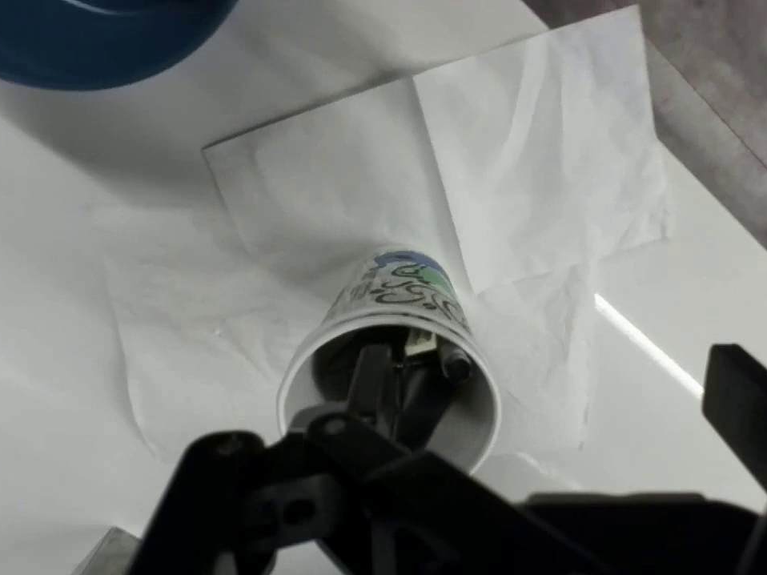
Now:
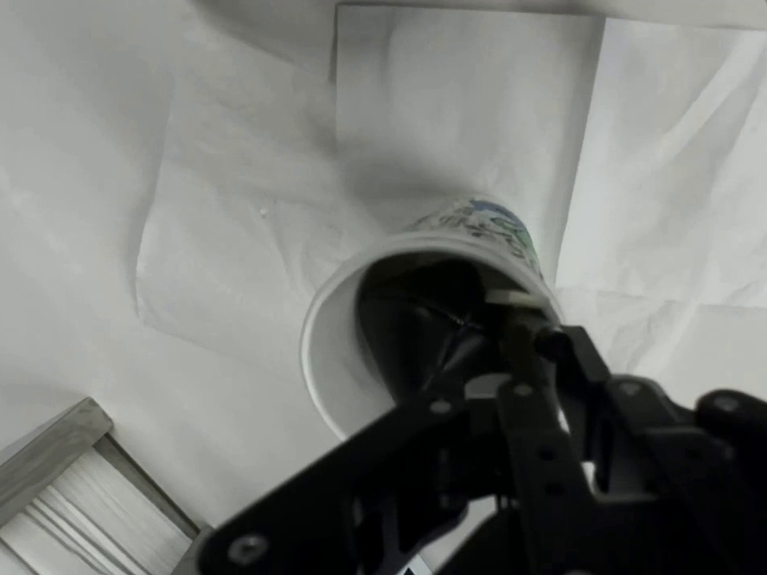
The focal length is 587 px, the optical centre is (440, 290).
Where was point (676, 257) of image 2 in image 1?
[560, 231]
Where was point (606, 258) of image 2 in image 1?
[506, 254]
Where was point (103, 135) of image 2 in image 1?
[62, 325]
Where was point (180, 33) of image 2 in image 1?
[90, 221]
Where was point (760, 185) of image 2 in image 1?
[596, 149]
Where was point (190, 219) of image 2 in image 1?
[160, 362]
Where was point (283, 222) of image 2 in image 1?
[236, 334]
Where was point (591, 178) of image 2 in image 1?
[464, 199]
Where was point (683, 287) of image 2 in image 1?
[577, 251]
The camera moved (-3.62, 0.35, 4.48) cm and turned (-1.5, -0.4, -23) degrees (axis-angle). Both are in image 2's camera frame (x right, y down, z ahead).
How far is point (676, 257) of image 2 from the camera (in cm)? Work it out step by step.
In image 1: (560, 231)
Lens distortion: small
Corrected for the turn = (560, 231) rotated by (1.5, 0.4, 23) degrees = (581, 268)
Parallax in x = 581 - 676 = -95 px
Pixels from centre = 581 - 440 = 141 px
Depth = (focal length * move right - pixels from centre * move ahead) / parallax = (587 * (-3.62) - 141 * 4.48) / (-95) = (-2124.94 - 631.68) / (-95) = -2756.62 / (-95) = 29.0 cm
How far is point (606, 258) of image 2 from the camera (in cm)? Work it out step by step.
In image 1: (506, 254)
Lens distortion: small
Corrected for the turn = (506, 254) rotated by (1.5, 0.4, 23) degrees = (522, 268)
Parallax in x = 522 - 606 = -84 px
Pixels from centre = 522 - 440 = 82 px
Depth = (focal length * move right - pixels from centre * move ahead) / parallax = (587 * (-3.62) - 82 * 4.48) / (-84) = (-2124.94 - 367.36) / (-84) = -2492.3 / (-84) = 29.7 cm
